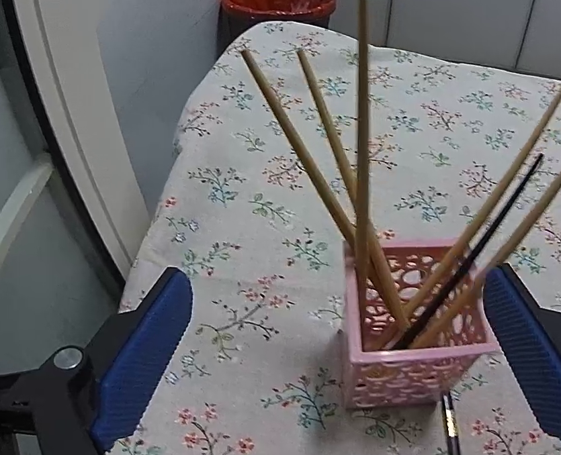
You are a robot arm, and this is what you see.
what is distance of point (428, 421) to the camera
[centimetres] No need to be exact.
25 centimetres

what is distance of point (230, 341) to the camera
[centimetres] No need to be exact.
30 centimetres

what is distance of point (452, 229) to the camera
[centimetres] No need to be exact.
36 centimetres

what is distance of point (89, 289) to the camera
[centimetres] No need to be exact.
32 centimetres

